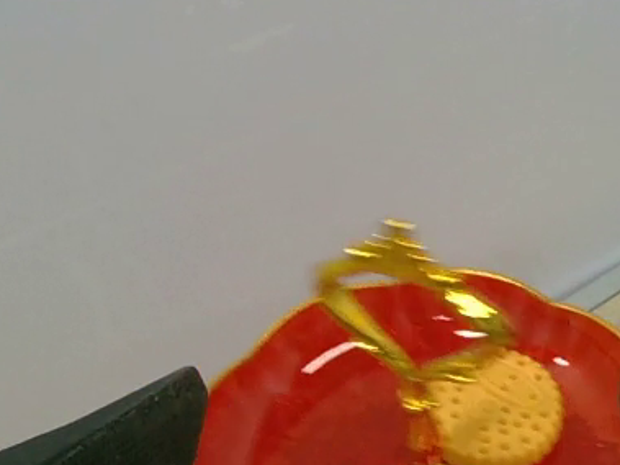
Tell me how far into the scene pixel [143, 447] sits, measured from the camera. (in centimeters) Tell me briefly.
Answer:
Around 12.3 centimeters.
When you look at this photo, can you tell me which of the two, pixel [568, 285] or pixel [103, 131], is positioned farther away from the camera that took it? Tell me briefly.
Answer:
Pixel [568, 285] is more distant.
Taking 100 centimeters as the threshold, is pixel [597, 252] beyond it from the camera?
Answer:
No.
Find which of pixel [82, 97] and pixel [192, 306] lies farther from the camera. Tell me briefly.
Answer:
It's pixel [192, 306].
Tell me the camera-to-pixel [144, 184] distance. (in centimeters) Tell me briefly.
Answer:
35.6 centimeters or so.
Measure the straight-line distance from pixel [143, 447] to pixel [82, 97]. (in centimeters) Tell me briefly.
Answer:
22.9 centimeters
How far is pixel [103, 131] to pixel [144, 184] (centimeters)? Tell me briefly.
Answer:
About 3.3 centimeters apart.
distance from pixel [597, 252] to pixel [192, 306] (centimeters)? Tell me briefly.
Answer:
Close to 33.1 centimeters.
